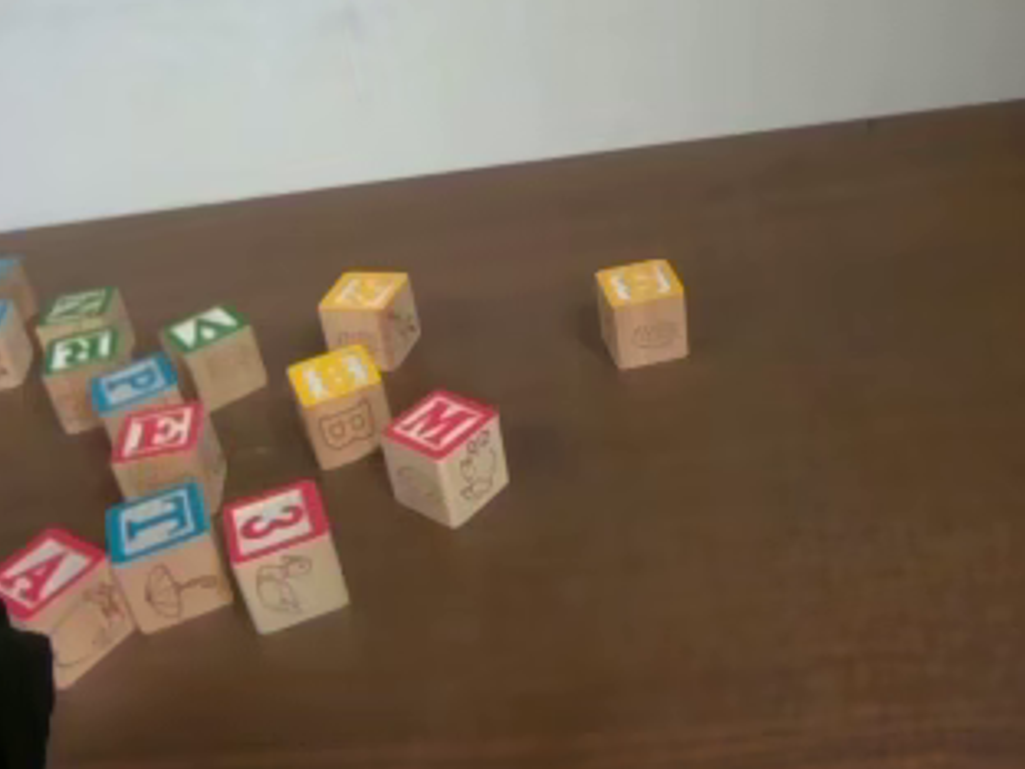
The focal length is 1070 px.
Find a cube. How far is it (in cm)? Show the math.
Pixel: (169, 566)
Edge pixels: (145, 496), (188, 617)
Size in the image = sqrt((188 - 145)^2 + (617 - 496)^2) = 128 px
Real size ≈ 4.1 cm
Depth = focal length * real size / size in the image = 1070 * 4.1 / 128 = 34.3 cm
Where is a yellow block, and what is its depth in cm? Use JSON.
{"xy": [330, 376], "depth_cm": 40.0}
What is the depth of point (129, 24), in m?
0.582
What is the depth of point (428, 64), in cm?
60.0
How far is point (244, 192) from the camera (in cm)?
63.4
